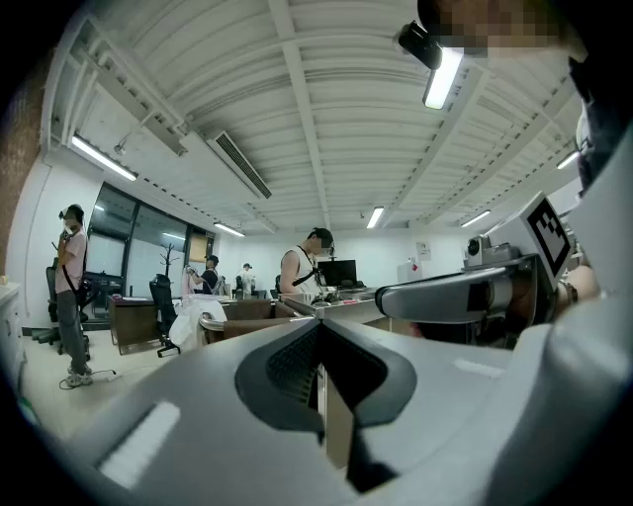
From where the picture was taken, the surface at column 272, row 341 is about 7.3 centimeters away.
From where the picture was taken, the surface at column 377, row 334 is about 8.1 centimeters away.
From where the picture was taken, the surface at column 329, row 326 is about 9.8 centimeters away.
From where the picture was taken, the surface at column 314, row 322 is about 10.2 centimeters away.
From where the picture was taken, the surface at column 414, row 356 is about 5.3 centimeters away.
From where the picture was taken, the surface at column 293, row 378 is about 7.3 centimeters away.
